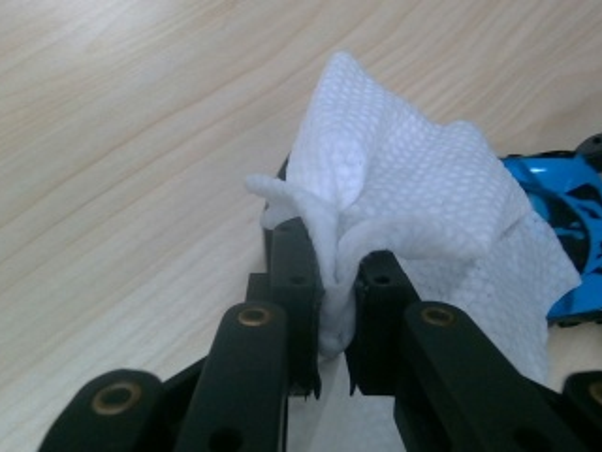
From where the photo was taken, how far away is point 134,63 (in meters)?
0.181

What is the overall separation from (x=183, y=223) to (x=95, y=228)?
3.3 cm

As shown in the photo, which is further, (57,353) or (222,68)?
(222,68)

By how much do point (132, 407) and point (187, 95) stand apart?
154mm

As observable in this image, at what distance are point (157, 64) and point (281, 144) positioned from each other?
0.224 feet

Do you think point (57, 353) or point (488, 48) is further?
point (488, 48)

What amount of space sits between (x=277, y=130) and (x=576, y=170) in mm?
121

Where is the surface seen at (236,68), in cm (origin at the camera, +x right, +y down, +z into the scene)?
(-3.0, -7.3, 18.8)

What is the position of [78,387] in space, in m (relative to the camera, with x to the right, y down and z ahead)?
(-0.076, 0.055, 0.134)

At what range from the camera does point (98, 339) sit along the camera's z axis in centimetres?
14.0

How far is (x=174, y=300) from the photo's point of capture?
149 mm

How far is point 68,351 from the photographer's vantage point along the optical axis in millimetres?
138

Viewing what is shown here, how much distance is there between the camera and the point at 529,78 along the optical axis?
21.1cm

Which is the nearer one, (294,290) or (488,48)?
(294,290)

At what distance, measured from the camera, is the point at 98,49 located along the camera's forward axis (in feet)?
0.595

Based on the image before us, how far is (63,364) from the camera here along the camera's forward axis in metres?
0.136

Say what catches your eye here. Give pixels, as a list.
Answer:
- white wipe (411, 187)

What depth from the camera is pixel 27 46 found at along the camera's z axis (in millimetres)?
177
